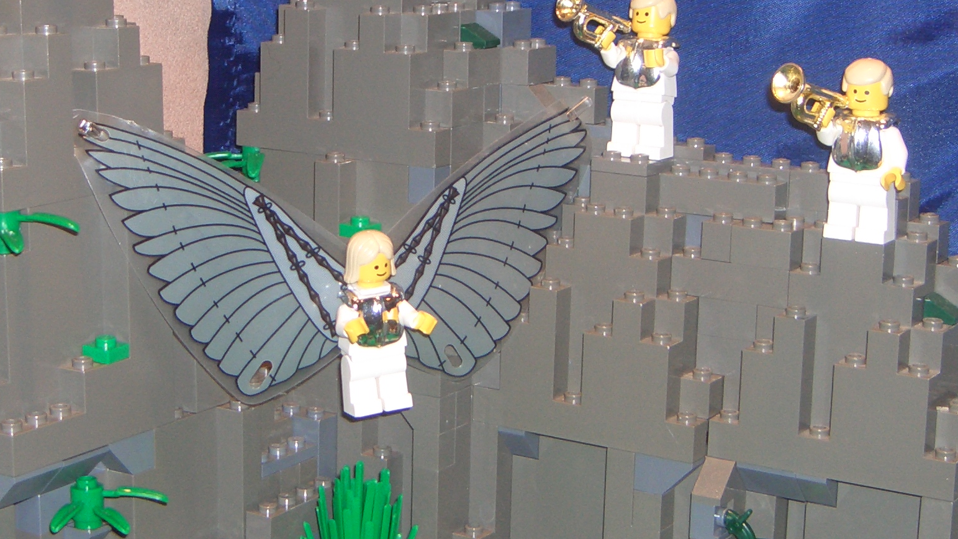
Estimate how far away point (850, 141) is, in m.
0.447
